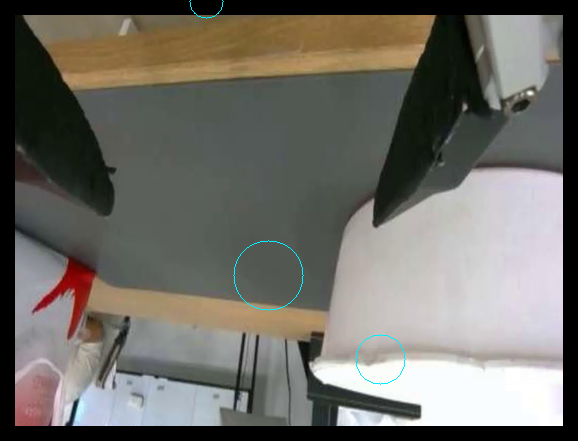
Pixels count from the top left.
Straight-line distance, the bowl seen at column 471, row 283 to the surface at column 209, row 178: 18.3 centimeters.
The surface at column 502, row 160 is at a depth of 20.2 centimeters.
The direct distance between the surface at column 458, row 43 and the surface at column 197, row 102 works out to 15.0 centimeters.
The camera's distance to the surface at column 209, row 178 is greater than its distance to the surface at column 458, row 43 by 18.2 centimeters.
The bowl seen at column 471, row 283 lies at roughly 18.2 centimeters from the camera.
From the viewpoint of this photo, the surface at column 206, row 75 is 17.8 centimeters away.
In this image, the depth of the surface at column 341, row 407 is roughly 68.9 centimeters.
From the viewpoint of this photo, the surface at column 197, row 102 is 19.5 centimeters away.
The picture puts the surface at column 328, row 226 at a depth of 29.7 centimeters.
